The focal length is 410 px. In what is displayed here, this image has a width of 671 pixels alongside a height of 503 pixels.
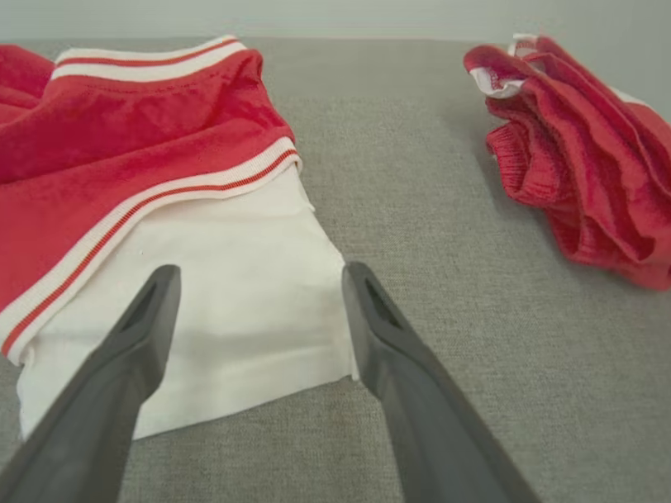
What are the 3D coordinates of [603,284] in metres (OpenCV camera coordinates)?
(0.131, 0.017, 0.216)

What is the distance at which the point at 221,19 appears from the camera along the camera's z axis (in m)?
0.52

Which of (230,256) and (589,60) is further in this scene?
(589,60)

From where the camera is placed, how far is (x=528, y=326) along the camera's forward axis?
0.19 metres

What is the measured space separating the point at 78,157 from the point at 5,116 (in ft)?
0.15

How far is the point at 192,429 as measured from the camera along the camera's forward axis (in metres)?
0.14

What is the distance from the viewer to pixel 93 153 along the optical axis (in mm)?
164

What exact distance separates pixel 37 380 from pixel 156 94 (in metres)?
0.13

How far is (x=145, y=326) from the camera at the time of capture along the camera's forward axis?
8.2cm

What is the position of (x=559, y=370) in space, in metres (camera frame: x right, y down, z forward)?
(0.094, 0.051, 0.182)

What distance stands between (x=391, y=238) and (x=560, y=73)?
0.428 feet

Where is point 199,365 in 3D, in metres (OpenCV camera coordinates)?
(-0.054, 0.045, 0.153)

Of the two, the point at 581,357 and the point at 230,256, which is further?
the point at 581,357

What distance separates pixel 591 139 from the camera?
199mm

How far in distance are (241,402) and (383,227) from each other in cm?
11.4

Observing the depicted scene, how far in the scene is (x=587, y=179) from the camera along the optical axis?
19.9 cm

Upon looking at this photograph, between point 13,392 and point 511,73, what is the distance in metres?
0.29

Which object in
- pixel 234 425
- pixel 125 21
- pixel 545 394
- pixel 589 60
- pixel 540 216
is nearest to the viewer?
pixel 234 425

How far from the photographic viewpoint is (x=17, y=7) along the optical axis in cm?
46.1

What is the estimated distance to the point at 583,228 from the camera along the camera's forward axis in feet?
0.66

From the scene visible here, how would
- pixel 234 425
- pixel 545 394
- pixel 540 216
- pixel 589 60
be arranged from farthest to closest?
pixel 589 60 → pixel 540 216 → pixel 545 394 → pixel 234 425

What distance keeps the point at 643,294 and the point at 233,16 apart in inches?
20.97

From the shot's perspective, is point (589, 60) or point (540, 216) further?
point (589, 60)
